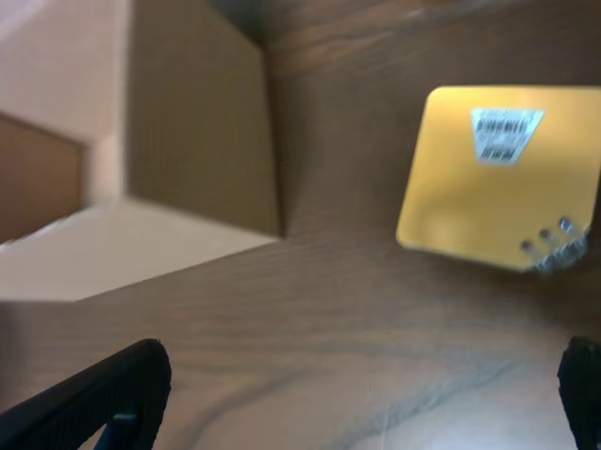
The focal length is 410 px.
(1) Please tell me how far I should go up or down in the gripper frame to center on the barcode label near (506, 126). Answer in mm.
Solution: up by 36 mm
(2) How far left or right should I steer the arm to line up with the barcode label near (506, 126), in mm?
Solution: right by 64 mm
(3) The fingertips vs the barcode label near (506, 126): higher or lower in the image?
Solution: lower
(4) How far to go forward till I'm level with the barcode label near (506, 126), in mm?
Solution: ~108 mm
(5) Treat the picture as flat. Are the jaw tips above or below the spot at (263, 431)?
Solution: above
